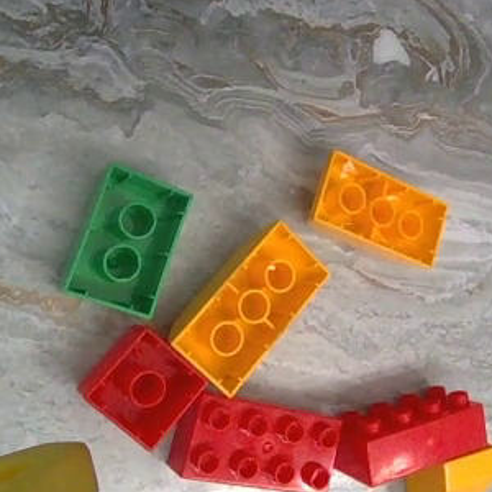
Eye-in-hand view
[request] In the picture, would the long red plate at x=258, y=443 be moved right or left to get to the chunky red brick at x=410, y=433?
[reply] Right
[request] Looking from the long orange brick at x=251, y=307 in the image, is the long red plate at x=258, y=443 up or down?
[reply] Down
[request] For the long orange brick at x=251, y=307 to reach the location of the green brick at x=128, y=241, what distances along the camera's left/right, up/down and forward/back are needed?
[reply] 4.3 cm to the left, 2.6 cm up, 1.9 cm back
[request] Toward which side of the frame must the long orange brick at x=251, y=307 be moved to get to the square red brick at x=143, y=384? Say left or right.
[reply] Left
